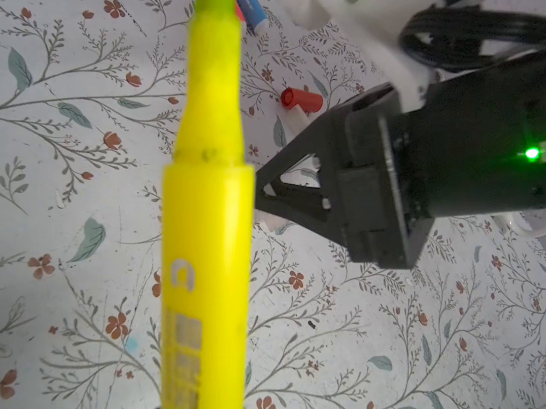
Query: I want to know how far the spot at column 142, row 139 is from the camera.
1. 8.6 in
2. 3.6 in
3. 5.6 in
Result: 1
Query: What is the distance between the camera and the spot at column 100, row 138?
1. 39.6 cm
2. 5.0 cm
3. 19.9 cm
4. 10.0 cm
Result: 3
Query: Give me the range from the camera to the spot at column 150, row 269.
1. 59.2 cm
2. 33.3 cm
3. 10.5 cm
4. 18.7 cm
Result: 4
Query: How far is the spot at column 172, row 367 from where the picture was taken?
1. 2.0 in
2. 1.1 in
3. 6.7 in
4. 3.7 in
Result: 1
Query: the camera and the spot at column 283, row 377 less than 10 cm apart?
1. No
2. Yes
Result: 1
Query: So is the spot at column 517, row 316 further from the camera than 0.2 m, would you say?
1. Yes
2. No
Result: 1
